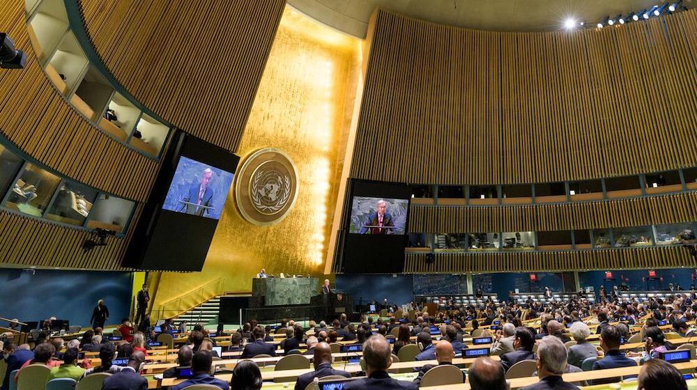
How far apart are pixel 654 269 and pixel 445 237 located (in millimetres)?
9461

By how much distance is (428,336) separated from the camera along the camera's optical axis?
6.98m

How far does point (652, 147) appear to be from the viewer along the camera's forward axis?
1906cm

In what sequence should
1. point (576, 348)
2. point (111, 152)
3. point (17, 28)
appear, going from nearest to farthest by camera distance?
1. point (576, 348)
2. point (17, 28)
3. point (111, 152)

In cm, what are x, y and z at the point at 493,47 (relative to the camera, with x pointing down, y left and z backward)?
(-721, -704, -2134)

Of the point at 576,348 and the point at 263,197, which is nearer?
the point at 576,348

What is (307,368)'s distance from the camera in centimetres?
560

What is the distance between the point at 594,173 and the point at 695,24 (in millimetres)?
7066

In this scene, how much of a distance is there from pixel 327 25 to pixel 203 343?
16.7 m

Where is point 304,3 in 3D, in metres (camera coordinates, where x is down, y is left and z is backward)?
(-8.25, 1.87, -18.83)

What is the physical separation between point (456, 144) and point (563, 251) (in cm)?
718

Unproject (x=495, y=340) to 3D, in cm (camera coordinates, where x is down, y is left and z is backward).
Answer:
(251, -254, -755)

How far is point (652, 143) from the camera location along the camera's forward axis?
62.5ft

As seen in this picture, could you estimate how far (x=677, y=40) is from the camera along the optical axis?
1855 cm

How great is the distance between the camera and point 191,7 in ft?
41.8

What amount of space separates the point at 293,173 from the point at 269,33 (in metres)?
6.52

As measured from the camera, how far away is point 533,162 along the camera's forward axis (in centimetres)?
2114

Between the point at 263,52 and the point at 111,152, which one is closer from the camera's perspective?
the point at 111,152

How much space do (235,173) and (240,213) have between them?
1.69 meters

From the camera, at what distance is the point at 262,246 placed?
1942 cm

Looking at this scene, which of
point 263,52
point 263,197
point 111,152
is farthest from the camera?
point 263,197

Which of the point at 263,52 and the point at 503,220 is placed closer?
the point at 263,52

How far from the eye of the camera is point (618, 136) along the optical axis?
19.7 meters
